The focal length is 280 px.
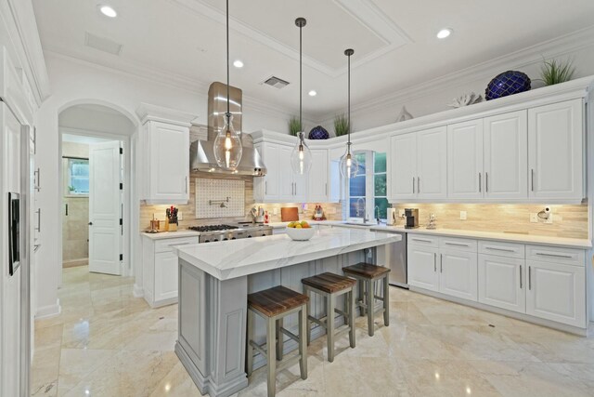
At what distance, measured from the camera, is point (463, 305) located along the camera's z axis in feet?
11.9

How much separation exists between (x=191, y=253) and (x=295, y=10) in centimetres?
243

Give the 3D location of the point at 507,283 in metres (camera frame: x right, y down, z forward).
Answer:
(2.41, 0.97, 3.26)

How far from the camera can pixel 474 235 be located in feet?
11.5

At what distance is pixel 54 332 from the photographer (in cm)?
292

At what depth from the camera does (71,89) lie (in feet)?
11.4

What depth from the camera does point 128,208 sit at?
5004 mm

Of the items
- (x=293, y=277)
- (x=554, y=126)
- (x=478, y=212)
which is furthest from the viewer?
(x=478, y=212)

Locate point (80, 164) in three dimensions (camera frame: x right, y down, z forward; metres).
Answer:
(-4.68, -0.74, 6.15)

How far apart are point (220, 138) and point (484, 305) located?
358 centimetres

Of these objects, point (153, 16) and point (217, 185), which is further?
point (217, 185)

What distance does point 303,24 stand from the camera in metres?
2.93

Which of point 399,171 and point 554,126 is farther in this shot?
point 399,171

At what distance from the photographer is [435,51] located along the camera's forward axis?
3537 millimetres

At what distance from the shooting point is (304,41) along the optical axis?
10.8 feet

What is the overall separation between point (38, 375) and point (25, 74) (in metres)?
2.40

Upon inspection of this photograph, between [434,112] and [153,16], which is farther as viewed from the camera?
[434,112]

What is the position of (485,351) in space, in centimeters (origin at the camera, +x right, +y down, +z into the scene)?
(169, 137, 254)

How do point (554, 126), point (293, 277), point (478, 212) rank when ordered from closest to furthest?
point (293, 277), point (554, 126), point (478, 212)

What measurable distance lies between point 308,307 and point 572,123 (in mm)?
3335

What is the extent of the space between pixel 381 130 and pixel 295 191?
1.86m

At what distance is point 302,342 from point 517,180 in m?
3.10

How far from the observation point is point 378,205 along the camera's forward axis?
5.24 meters
